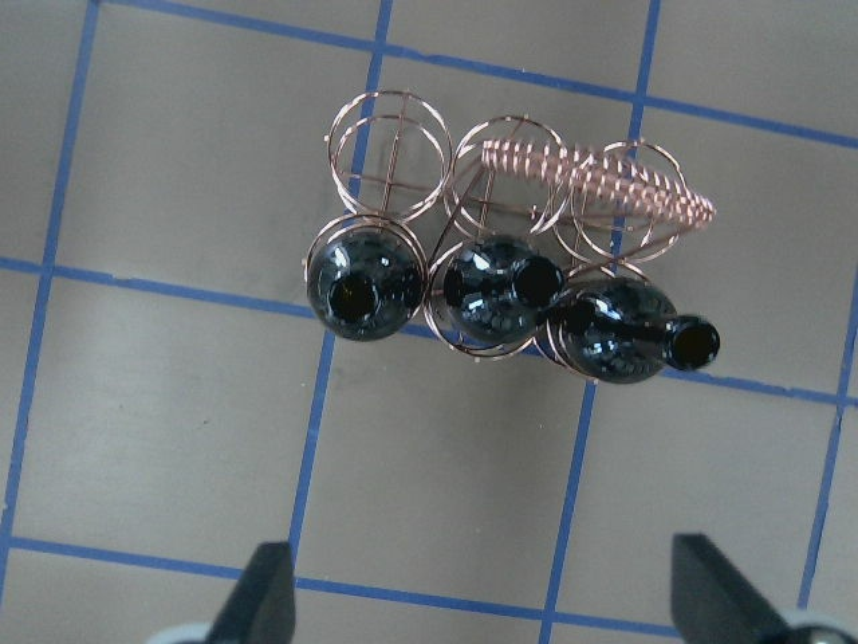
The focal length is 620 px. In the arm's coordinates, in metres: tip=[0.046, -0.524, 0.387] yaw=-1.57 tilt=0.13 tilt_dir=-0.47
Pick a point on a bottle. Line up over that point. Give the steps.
Bottle: at (618, 332)
Spot straight below the gripper: (421, 400)
Gap right in the image ≈ 0.115 m
Gap up in the image ≈ 0.056 m
Image right, in the arm's axes = (cos(yaw), sin(yaw)) = (cos(-1.57), sin(-1.57)) = (0.001, -1.000)
Image up, in the arm's axes = (-sin(yaw), cos(yaw)) = (1.000, 0.001)
Move = gap right × image right + gap up × image up = 0.115 × (0.001, -1.000) + 0.056 × (1.000, 0.001) = (0.056, -0.115) m
Target = tip + move = (0.046, -0.524) + (0.056, -0.115) = (0.102, -0.639) m
Distance to move = √(0.056² + (-0.115)²) = 0.128 m
Already lined up (within 0.02 m)? 0.128 ≥ 0.02, so no
